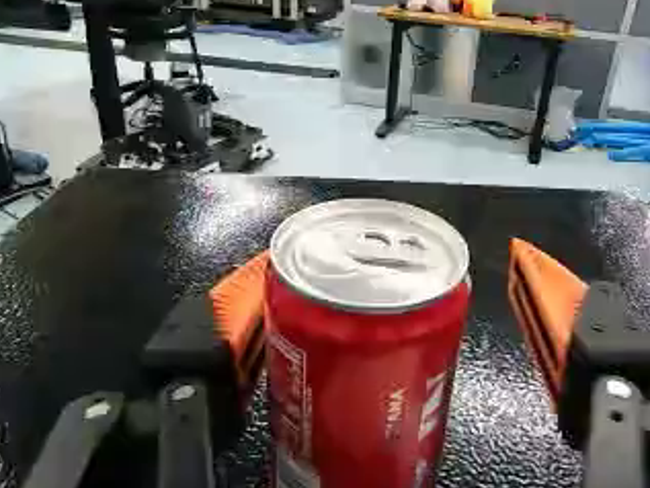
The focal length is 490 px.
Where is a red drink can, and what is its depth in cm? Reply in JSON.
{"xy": [368, 429], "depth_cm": 13.9}
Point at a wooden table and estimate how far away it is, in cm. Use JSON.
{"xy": [478, 27], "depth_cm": 238.2}
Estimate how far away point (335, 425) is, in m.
0.138
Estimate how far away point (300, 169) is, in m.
2.344
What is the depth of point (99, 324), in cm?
25.1
